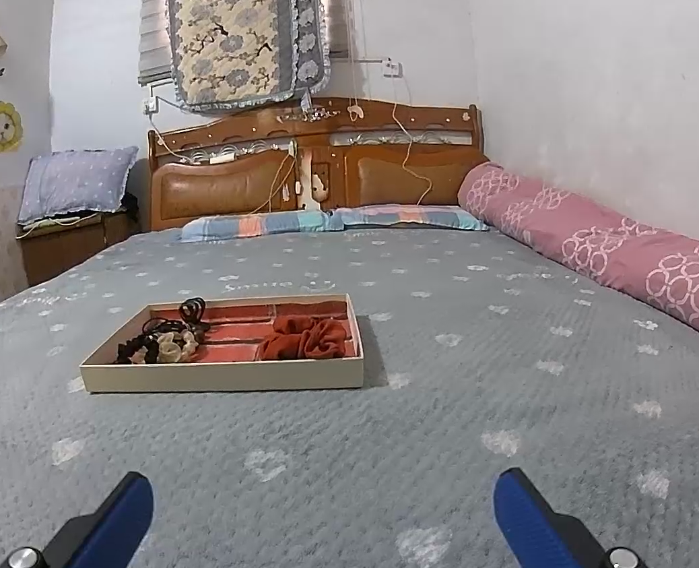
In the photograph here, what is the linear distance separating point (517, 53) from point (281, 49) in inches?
46.29

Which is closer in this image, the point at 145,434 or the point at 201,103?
the point at 145,434

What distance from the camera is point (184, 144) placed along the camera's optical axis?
2.08 metres

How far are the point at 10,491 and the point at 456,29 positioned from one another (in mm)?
2594

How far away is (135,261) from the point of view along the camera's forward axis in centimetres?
129.2

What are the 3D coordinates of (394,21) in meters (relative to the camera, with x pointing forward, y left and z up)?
(2.003, -0.275, 1.494)

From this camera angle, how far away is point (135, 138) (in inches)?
81.45

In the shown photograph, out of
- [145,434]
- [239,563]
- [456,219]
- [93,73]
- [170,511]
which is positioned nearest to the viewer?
[239,563]

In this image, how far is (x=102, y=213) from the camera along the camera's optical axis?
1.77 metres

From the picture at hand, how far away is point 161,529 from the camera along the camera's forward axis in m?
0.23

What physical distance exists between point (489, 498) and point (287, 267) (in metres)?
0.85

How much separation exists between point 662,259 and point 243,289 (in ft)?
2.90

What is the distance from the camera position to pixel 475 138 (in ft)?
7.05

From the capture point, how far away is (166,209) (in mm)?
2004

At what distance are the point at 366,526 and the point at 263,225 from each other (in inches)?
60.25

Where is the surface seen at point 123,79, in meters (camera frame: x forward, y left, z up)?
(1.988, 1.284, 1.272)

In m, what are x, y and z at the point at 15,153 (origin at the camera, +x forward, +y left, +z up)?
(1.677, 1.811, 0.824)

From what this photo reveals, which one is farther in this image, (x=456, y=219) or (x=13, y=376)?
(x=456, y=219)

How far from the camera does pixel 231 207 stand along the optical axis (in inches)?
78.83

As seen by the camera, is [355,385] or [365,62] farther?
[365,62]

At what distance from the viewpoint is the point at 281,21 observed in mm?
1923

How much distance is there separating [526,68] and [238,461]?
6.106ft

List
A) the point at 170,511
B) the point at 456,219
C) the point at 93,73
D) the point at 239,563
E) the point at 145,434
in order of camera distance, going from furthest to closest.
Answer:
1. the point at 93,73
2. the point at 456,219
3. the point at 145,434
4. the point at 170,511
5. the point at 239,563
